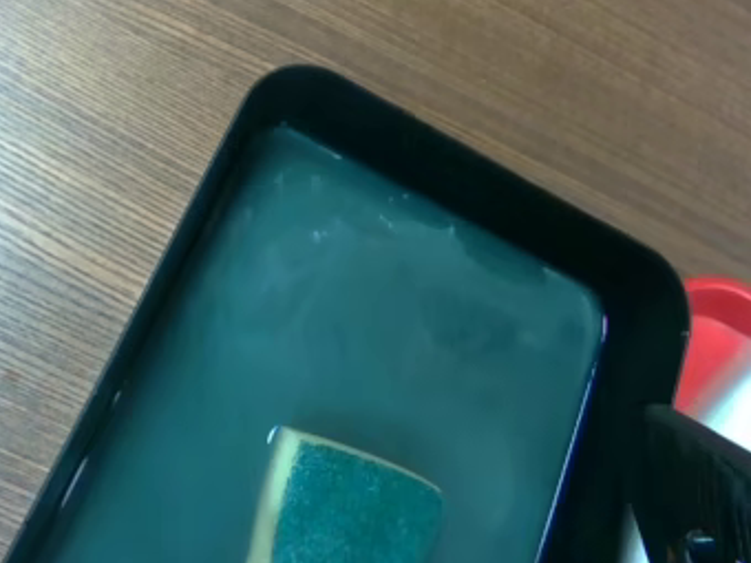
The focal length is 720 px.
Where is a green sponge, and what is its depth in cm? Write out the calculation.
Pixel: (350, 511)
Endpoints: (259, 508), (426, 550)
Apparent size = √((426 − 259)² + (550 − 508)²) = 172 px
Physical size ≈ 5.6 cm
Depth = focal length × physical size / apparent size = 720 × 5.6 / 172 = 23.4 cm
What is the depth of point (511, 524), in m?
0.269
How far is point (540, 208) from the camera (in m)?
0.274
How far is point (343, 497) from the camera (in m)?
0.230
